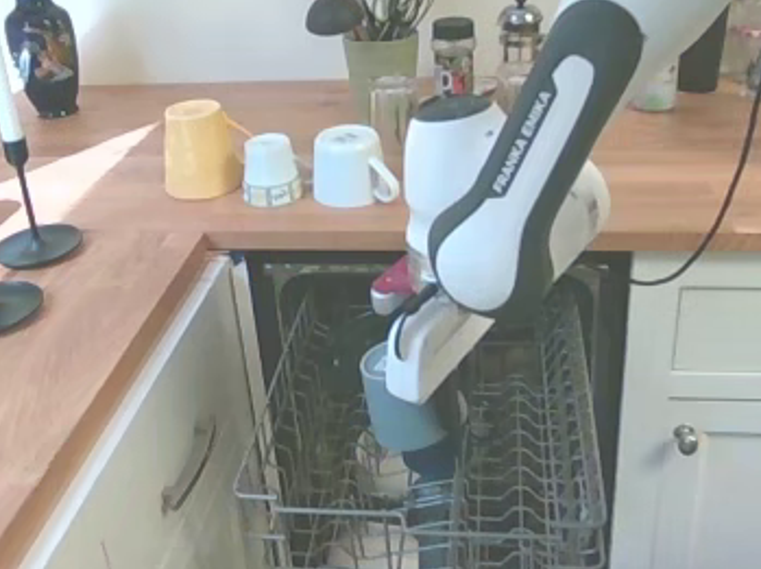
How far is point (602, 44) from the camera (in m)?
0.562
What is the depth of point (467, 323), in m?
0.828
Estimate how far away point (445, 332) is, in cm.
79.7
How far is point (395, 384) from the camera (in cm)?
77.4
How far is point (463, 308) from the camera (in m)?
0.799
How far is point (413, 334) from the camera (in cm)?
75.5
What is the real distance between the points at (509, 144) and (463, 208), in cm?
6.4
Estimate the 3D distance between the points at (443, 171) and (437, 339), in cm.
16.1
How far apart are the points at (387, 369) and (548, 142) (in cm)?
28.5
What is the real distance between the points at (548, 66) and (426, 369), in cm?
31.6
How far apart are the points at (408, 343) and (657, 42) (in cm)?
33.6
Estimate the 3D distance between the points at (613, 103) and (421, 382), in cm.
32.4
